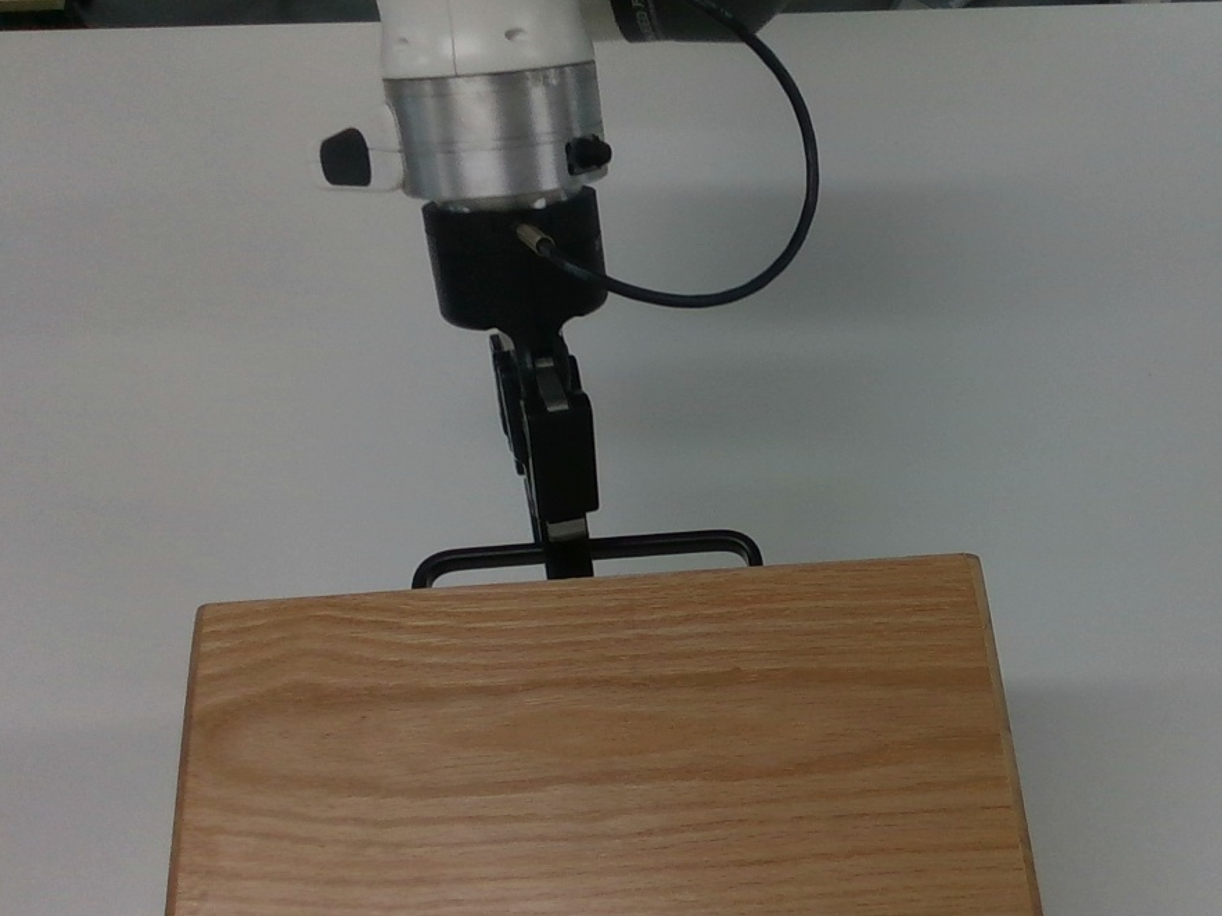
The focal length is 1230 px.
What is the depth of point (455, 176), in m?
0.49
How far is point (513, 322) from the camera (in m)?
0.52
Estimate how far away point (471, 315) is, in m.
0.52
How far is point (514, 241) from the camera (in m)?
0.51
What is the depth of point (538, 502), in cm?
52.8
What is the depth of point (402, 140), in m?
0.50
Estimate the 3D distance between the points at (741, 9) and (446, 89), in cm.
14.8
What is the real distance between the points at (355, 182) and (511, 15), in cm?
11.0
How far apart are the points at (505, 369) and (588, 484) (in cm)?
6.6
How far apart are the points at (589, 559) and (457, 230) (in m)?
0.16
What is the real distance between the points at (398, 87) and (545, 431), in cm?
14.9
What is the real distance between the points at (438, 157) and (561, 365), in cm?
9.8
